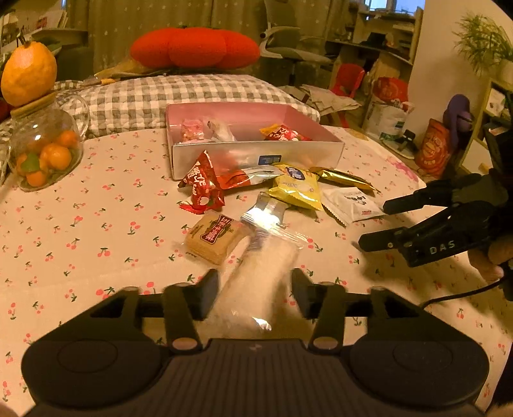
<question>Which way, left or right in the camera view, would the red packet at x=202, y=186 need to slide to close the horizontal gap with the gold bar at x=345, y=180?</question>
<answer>right</answer>
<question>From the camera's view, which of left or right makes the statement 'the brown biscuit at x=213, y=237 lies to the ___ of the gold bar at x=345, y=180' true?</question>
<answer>left</answer>
